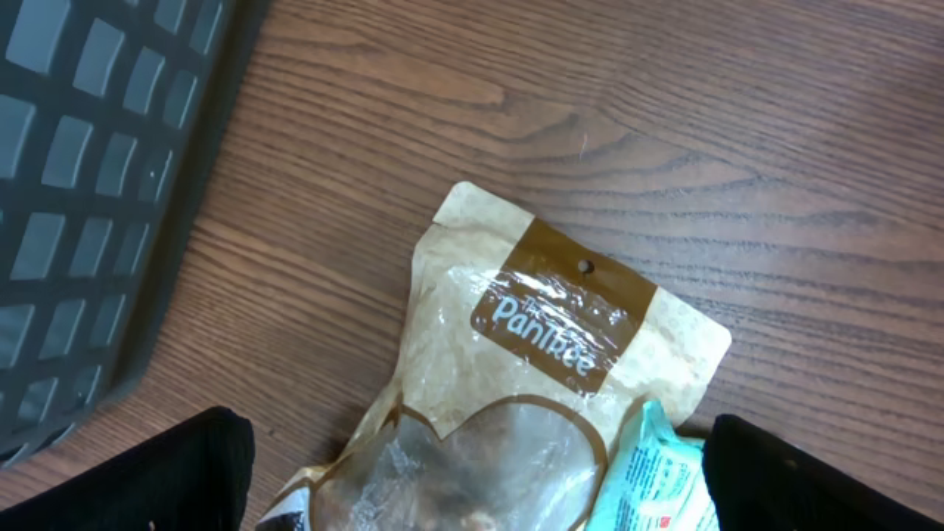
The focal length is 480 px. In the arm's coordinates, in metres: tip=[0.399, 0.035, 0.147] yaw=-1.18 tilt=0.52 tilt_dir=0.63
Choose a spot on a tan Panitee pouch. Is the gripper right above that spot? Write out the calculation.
Tan Panitee pouch: pixel (549, 339)
Spot straight below the gripper: (508, 351)
Error right in the image ≈ 0.019 m
Error up in the image ≈ 0.005 m
Image right, in the arm's axes = (cos(yaw), sin(yaw)) = (cos(-1.18), sin(-1.18)) = (0.381, -0.925)
Image up, in the arm's axes = (-sin(yaw), cos(yaw)) = (0.925, 0.381)
Move = error right × image right + error up × image up = 0.019 × (0.381, -0.925) + 0.005 × (0.925, 0.381) = (0.012, -0.016) m
New position = tip + move = (0.399, 0.035) + (0.012, -0.016) = (0.411, 0.019) m
Distance to move = √(0.012² + (-0.016)²) = 0.02000 m
Lined up (within 0.02 m)? 0.02000 ≥ 0.02, so no
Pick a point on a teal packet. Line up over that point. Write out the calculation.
Teal packet: pixel (654, 496)
Spot straight below the gripper: (508, 351)
Error right in the image ≈ 0.064 m
Error up in the image ≈ -0.060 m
Image right, in the arm's axes = (cos(yaw), sin(yaw)) = (cos(-1.18), sin(-1.18)) = (0.381, -0.925)
Image up, in the arm's axes = (-sin(yaw), cos(yaw)) = (0.925, 0.381)
Move = error right × image right + error up × image up = 0.064 × (0.381, -0.925) + (-0.060) × (0.925, 0.381) = (-0.031, -0.082) m
New position = tip + move = (0.399, 0.035) + (-0.031, -0.082) = (0.368, -0.047) m
Distance to move = √((-0.031)² + (-0.082)²) = 0.088 m
Lined up to begin with (within 0.02 m)? 0.088 ≥ 0.02, so no
